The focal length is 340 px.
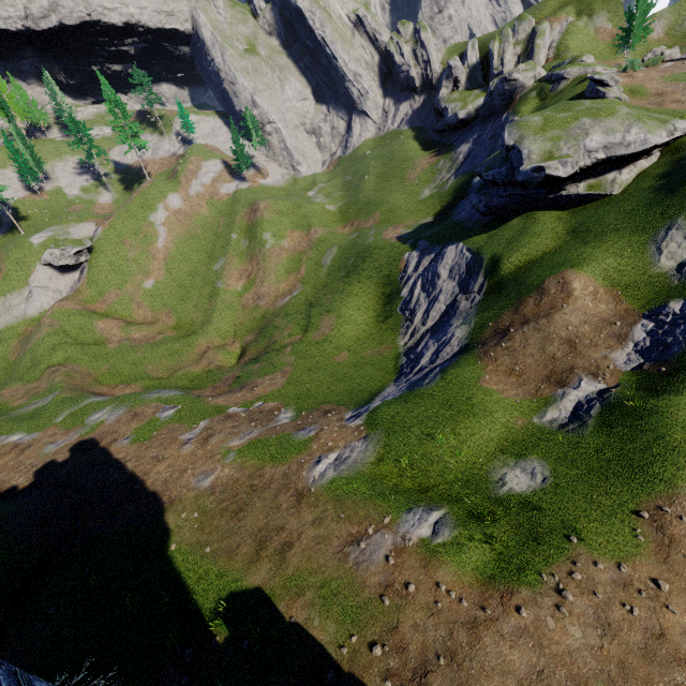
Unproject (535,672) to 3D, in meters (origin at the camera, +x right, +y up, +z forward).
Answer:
(5.94, -10.18, 10.59)

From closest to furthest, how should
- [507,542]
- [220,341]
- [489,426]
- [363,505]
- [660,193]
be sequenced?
[507,542] → [363,505] → [489,426] → [660,193] → [220,341]

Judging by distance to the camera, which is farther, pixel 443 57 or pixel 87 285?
pixel 443 57

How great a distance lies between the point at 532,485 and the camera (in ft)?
52.4

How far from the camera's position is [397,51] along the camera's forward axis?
6388 cm

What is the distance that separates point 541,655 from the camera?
10875mm

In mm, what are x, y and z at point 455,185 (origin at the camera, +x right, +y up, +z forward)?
(15848, 22218, 48531)

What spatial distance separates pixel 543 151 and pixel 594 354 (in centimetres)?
1793

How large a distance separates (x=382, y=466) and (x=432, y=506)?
3.78 metres

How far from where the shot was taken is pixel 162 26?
68750 millimetres

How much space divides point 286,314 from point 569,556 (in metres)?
38.5

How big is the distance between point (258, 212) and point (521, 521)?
190ft

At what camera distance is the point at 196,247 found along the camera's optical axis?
196 ft

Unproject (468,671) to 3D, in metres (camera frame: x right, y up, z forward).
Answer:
(4.01, -10.46, 10.92)

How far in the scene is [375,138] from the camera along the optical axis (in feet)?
226

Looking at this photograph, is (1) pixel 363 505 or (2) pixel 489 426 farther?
(2) pixel 489 426

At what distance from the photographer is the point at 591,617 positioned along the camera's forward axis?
11.4 metres

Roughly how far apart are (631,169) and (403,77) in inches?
2089

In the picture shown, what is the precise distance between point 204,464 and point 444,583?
16501mm

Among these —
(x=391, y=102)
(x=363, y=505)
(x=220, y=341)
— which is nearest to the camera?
(x=363, y=505)

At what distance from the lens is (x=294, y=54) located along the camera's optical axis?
72.3m

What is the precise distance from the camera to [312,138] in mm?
74125

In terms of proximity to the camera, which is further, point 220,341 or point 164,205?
point 164,205
